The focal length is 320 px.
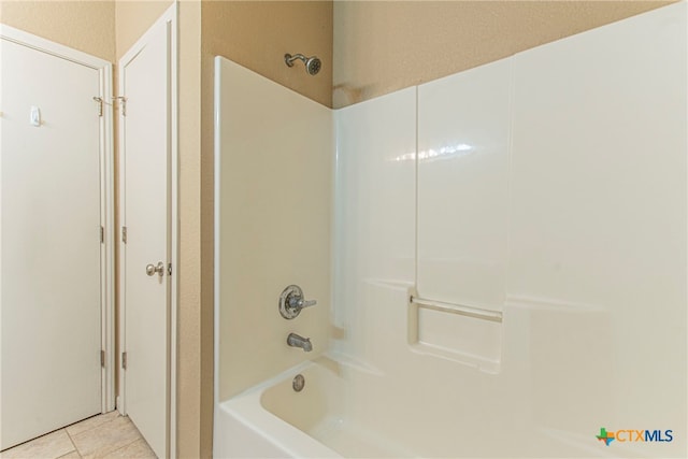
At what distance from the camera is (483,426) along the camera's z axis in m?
1.19

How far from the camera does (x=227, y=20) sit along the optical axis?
1199 mm

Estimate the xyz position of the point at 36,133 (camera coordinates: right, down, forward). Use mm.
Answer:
(-1530, -475, 1567)

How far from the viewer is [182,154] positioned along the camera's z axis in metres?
1.25

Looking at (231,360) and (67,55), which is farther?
(67,55)

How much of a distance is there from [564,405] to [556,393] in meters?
0.04

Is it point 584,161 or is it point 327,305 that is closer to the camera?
point 584,161

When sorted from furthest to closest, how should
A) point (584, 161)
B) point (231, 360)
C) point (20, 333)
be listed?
point (20, 333), point (231, 360), point (584, 161)

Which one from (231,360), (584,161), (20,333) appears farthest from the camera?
(20,333)

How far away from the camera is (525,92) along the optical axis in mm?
1121

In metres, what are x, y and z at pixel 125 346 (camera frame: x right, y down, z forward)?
(-1.20, 0.64, 1.74)

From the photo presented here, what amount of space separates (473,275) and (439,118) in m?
0.66

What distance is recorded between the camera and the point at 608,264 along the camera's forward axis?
0.98m

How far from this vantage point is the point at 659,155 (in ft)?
2.98

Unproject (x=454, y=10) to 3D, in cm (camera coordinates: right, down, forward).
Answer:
(46, -92, 133)

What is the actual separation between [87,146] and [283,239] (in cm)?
128

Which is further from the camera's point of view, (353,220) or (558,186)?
(353,220)

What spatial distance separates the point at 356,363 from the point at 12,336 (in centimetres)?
168

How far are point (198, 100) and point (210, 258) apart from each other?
585mm

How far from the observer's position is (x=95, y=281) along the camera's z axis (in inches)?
69.6

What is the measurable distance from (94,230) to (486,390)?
6.88 feet

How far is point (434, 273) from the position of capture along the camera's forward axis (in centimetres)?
134

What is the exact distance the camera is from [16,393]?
5.08ft
